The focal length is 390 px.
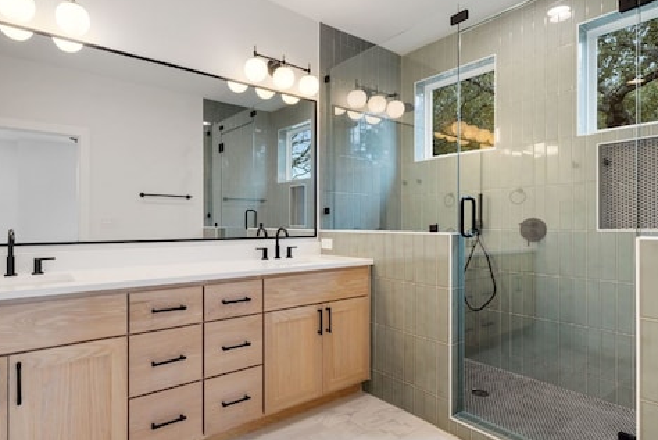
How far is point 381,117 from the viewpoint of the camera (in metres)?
3.18

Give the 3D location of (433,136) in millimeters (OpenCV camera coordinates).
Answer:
(765, -612, 2982)

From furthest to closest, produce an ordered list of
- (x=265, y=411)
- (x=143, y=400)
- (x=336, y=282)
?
(x=336, y=282) → (x=265, y=411) → (x=143, y=400)

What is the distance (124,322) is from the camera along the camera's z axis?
5.04 feet

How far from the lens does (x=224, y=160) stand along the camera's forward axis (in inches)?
97.2

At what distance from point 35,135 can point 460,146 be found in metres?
2.55

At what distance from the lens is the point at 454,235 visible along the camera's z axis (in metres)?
2.22

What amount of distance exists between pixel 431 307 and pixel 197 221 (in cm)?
146

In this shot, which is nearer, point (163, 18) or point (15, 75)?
point (15, 75)

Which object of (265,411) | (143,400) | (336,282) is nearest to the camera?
(143,400)

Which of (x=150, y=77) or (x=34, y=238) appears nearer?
(x=34, y=238)

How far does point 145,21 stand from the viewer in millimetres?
2187

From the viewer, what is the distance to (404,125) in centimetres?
314

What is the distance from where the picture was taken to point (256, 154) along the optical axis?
8.72ft

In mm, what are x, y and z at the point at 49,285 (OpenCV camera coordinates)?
(-1056, 247, 1388)

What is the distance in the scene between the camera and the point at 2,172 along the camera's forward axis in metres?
1.71

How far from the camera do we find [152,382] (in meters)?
1.60

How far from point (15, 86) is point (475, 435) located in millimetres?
2840

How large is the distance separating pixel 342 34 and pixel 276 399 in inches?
108

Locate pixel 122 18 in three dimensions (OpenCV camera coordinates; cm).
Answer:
(-114, -111, 210)

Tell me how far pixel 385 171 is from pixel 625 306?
1712 mm

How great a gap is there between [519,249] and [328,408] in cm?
163

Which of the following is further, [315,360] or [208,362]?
[315,360]
